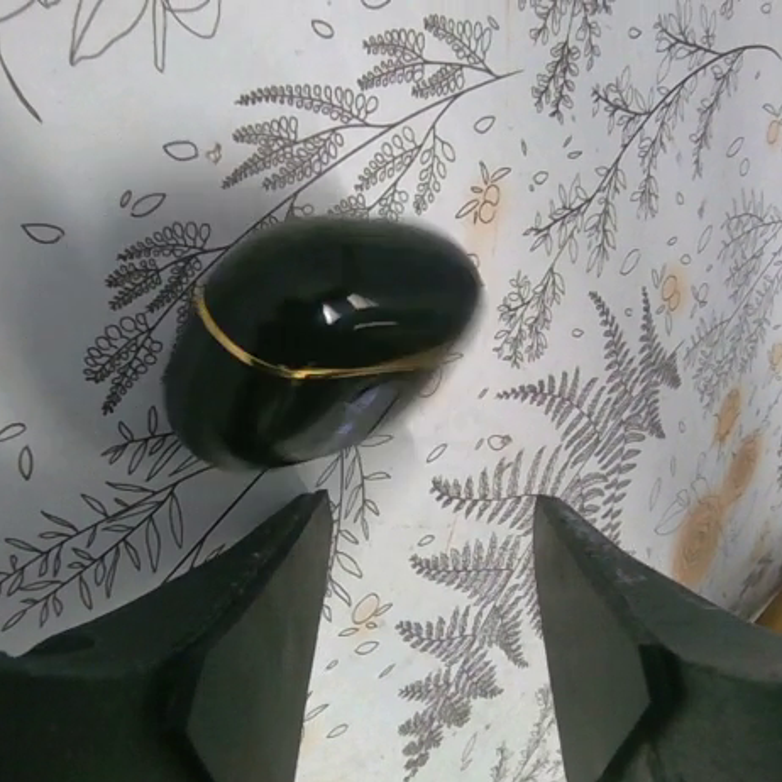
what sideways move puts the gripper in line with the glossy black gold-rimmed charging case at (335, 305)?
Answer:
left 1.2 centimetres
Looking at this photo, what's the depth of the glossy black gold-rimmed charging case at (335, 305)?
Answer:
10.2 centimetres
